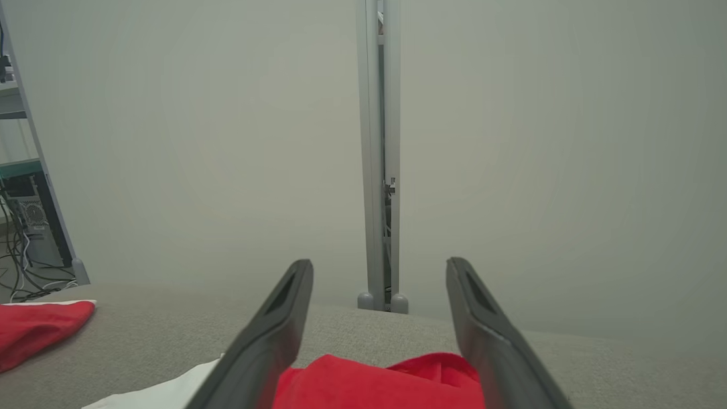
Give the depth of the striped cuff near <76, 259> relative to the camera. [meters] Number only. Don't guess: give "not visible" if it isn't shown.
not visible
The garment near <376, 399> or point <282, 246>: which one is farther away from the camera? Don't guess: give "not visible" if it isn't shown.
point <282, 246>
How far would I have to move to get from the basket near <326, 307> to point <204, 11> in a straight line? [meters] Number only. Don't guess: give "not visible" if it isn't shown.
not visible
